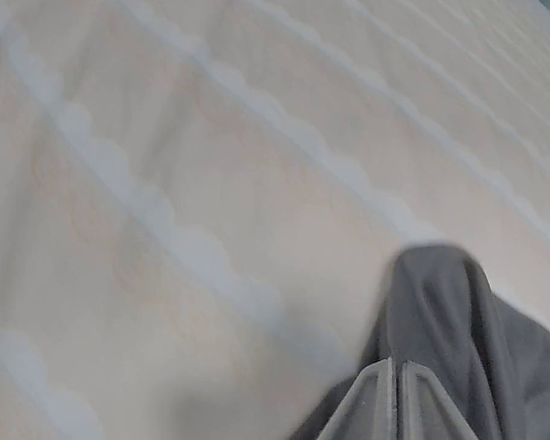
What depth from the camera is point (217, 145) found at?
148 mm

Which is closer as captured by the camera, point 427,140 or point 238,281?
point 238,281

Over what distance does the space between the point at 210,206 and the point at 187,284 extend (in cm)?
3.3

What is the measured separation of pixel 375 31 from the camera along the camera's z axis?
0.722 feet

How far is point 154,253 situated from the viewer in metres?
0.124

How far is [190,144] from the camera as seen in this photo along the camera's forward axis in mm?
146

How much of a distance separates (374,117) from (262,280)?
11.7cm

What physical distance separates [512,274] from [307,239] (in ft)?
0.404

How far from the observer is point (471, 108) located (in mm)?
205

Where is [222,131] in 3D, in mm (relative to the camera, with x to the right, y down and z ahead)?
(-26, -41, 152)

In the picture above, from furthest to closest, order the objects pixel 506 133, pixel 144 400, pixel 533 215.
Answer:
pixel 506 133 > pixel 533 215 > pixel 144 400

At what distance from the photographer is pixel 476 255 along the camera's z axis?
0.146 m

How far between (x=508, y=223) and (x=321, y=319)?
0.138m

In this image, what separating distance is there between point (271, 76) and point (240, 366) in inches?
5.76

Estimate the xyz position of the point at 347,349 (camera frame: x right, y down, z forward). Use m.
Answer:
(0.026, 0.052, 0.119)

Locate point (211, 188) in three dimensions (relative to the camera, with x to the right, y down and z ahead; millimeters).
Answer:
(-27, -13, 139)

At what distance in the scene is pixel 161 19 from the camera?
0.179 m

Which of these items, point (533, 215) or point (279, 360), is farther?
point (533, 215)

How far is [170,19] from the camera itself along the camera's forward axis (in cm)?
18.0

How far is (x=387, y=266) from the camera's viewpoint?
136 mm

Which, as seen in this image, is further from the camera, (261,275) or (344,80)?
(344,80)

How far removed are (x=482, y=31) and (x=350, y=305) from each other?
14.92 inches

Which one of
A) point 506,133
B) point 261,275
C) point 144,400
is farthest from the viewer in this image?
point 506,133
